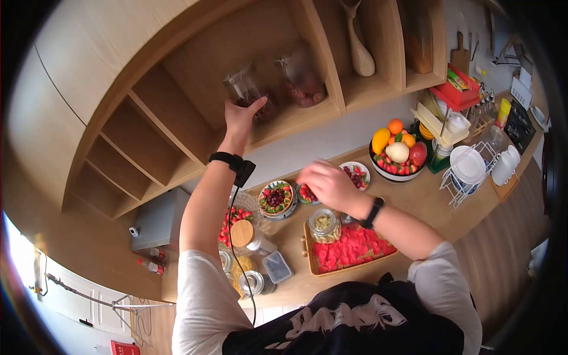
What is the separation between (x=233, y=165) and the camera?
1.283ft

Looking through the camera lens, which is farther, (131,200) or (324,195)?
(131,200)

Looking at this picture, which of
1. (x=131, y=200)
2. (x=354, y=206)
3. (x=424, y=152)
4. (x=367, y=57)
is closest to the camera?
(x=354, y=206)

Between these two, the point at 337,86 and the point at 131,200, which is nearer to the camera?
the point at 337,86

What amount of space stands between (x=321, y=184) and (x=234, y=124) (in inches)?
9.16

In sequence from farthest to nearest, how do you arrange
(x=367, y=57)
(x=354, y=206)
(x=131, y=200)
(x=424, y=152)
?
(x=131, y=200)
(x=424, y=152)
(x=367, y=57)
(x=354, y=206)

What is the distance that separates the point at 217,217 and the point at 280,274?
0.45 metres

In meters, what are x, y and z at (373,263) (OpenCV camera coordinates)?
(0.337, 0.319, 0.523)

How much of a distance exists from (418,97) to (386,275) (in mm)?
682

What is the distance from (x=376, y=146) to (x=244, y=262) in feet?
2.27

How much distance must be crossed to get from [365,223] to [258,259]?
1.819ft

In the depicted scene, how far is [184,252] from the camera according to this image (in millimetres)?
276

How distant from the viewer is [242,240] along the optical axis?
0.56 meters

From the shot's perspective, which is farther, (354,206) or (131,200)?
(131,200)

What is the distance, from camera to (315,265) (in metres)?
0.63

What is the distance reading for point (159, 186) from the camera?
555 mm

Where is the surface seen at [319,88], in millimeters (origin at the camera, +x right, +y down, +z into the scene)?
(106, -219, 428)

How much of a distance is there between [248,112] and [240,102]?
95 millimetres

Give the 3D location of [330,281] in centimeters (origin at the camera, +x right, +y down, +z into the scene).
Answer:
(19.1, 40.1, 56.7)

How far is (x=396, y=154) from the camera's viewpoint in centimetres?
52.4

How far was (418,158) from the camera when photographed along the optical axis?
1.585 feet

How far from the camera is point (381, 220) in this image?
1.063 feet

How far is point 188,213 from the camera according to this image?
316 mm
